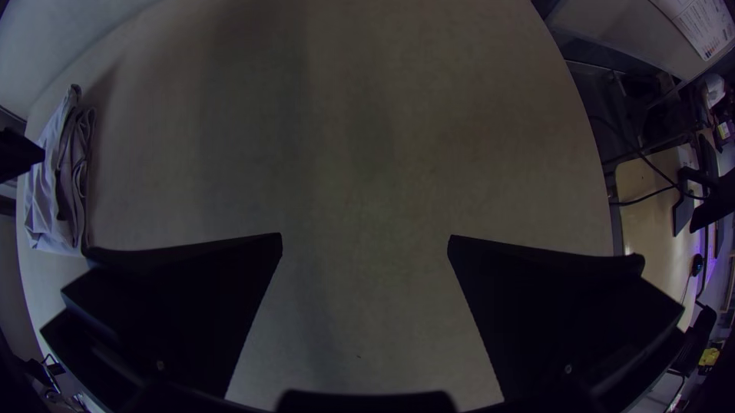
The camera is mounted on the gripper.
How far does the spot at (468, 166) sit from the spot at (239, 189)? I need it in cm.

Roughly 18.7 centimeters in a straight line.

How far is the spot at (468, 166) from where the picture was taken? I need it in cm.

Roughly 20.2 centimeters from the viewpoint.

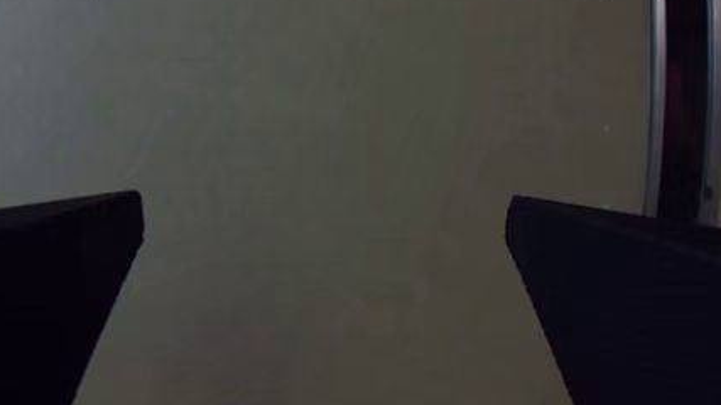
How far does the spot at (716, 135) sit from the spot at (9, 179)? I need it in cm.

Roughly 84.9 centimeters in a straight line.

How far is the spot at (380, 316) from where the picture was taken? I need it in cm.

Roughly 64.3 centimeters from the viewpoint.

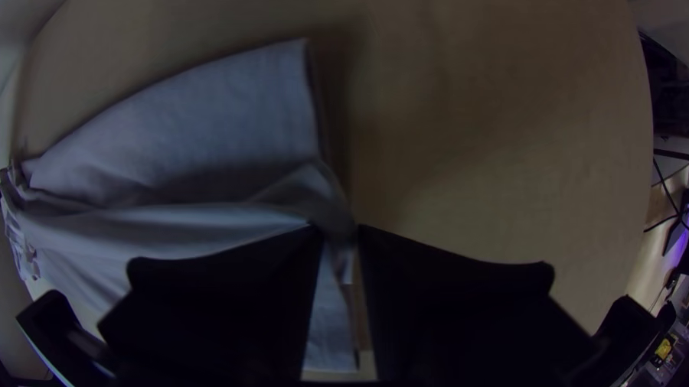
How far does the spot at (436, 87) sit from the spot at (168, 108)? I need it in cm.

Roughly 13.6 centimeters in a straight line.

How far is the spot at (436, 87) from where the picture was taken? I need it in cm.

Roughly 11.8 centimeters from the viewpoint.

